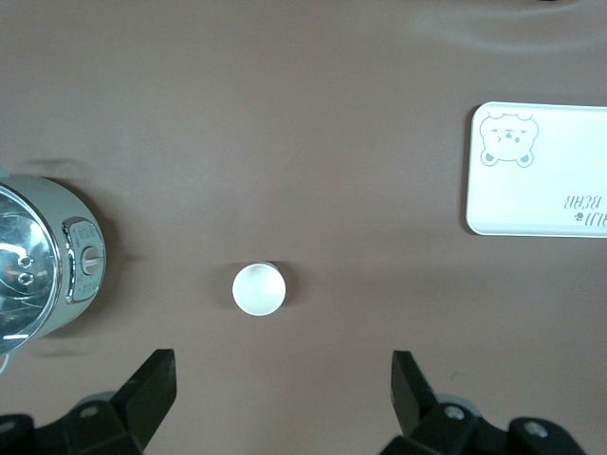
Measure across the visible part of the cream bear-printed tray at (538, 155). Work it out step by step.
Actual span ≈ 22.3 cm
Edges: (536, 236), (539, 104)
Span in pixels = √((539 - 536)² + (236 - 104)²) = 132 px
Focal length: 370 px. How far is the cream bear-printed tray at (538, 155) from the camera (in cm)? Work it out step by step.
Distance = focal length × actual span / span in pixels = 370 × 22.3 / 132 = 62.5 cm
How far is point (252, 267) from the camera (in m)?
0.535
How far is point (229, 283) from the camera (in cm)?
61.8
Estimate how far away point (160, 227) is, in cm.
60.4
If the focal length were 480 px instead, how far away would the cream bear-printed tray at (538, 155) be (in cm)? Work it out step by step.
Distance = focal length × actual span / span in pixels = 480 × 22.3 / 132 = 81.1 cm
